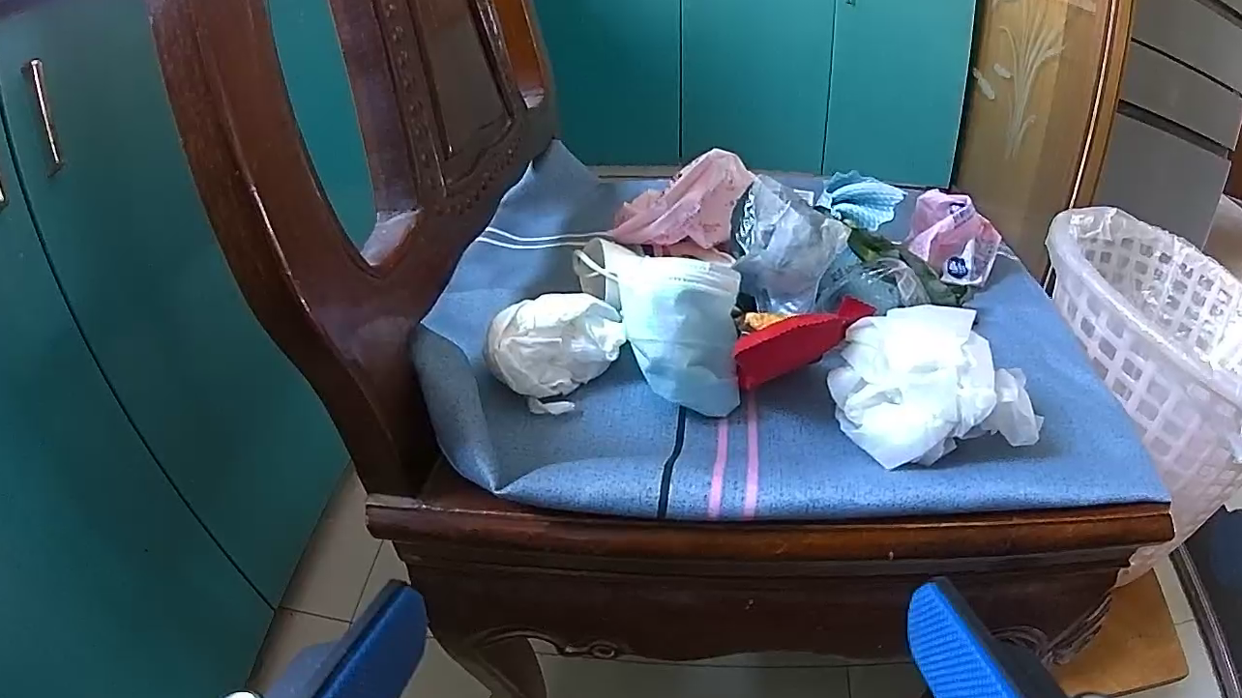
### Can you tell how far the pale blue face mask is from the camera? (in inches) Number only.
10.5

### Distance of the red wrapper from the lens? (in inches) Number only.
10.4

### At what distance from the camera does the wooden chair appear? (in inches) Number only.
9.7

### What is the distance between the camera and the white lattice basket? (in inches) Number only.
10.2

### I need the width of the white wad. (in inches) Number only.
2.5

